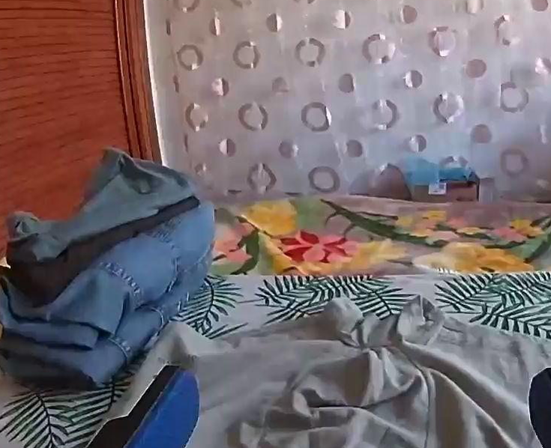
[request] Looking at this photo, what's the depth of point (428,312)? [metres]
[reply] 0.39 m
[request] What's the depth to point (208,48)? [metres]
[reply] 2.23 m
[request] What depth would a depth sensor at the camera report for point (79,152)? [metres]
[reply] 1.20 m
[request] Let me know the depth of point (415,222). [metres]
[reply] 1.35 m
